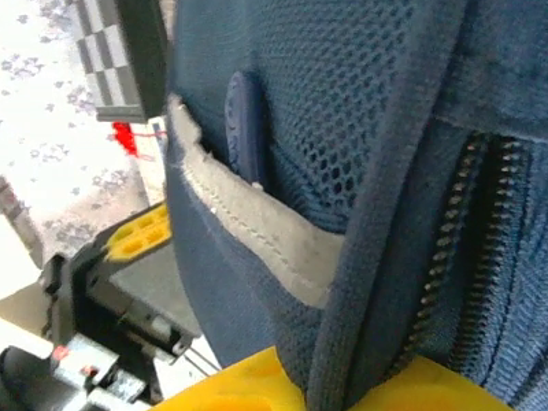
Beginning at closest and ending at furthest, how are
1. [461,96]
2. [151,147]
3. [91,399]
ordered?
[461,96] → [91,399] → [151,147]

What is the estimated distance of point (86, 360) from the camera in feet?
0.79

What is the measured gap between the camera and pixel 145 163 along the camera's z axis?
646 millimetres

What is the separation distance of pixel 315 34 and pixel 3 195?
0.21 metres

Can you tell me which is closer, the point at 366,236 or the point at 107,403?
the point at 366,236

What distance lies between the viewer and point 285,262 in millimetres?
73

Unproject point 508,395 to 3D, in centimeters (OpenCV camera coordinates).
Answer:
(3.7, 3.0, 8.3)

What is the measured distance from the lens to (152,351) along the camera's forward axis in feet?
0.92

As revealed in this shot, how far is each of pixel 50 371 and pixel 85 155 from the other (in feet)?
1.75

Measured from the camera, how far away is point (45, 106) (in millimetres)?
718

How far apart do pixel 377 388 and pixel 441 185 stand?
31mm

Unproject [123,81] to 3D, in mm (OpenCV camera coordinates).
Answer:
(-152, -126, 548)

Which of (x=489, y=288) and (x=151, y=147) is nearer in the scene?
(x=489, y=288)

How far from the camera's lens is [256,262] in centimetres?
8.2

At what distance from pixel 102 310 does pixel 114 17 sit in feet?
1.14

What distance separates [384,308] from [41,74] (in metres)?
0.74

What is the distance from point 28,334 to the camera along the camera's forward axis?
25.2 cm

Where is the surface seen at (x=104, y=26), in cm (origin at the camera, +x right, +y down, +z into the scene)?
(-17.1, -18.2, 54.5)

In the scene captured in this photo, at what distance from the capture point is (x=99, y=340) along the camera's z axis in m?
0.24

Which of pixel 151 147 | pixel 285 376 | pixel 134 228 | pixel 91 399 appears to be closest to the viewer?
pixel 285 376

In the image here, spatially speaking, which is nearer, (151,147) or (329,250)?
(329,250)

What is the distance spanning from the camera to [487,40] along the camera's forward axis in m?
0.06
